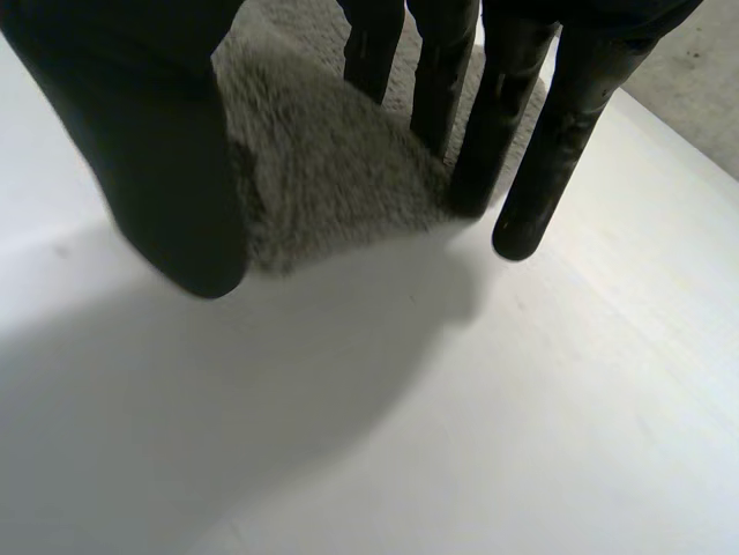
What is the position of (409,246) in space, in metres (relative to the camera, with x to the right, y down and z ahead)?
(0.032, -0.020, 0.337)

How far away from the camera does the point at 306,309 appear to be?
289 millimetres

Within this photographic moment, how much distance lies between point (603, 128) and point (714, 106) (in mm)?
186

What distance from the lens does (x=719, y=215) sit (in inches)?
20.02

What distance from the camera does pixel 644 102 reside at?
0.623 metres

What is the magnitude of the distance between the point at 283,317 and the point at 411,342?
86 millimetres

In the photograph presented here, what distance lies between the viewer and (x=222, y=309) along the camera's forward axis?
272 mm

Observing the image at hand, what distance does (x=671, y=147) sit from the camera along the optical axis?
0.563 metres

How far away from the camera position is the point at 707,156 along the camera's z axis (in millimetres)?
593

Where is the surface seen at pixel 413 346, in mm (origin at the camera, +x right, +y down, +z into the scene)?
(32, 48, 301)

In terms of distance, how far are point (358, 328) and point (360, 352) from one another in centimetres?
1.6

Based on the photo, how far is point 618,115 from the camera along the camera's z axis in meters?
0.559

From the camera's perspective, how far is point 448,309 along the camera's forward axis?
1.061ft

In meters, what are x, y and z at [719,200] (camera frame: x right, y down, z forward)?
(0.416, -0.086, 0.528)

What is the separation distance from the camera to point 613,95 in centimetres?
59.1
